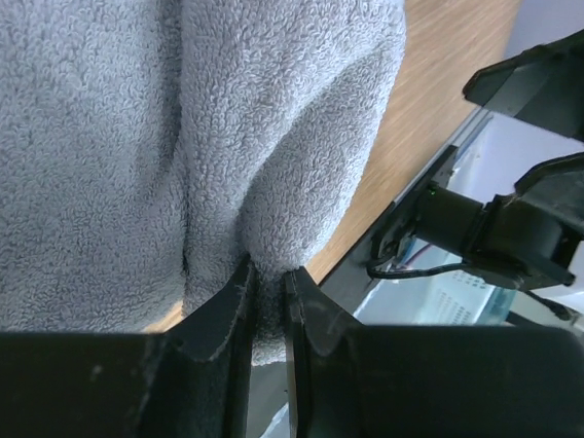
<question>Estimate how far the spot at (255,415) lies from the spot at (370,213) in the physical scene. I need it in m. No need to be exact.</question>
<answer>0.19</answer>
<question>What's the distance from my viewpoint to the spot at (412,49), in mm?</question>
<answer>289</answer>
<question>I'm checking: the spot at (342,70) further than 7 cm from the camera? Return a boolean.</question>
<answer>True</answer>
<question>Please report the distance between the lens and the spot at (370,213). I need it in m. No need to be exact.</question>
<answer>0.36</answer>
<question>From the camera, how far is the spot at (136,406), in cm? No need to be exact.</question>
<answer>3</answer>
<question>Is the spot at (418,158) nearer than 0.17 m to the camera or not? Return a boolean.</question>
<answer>False</answer>
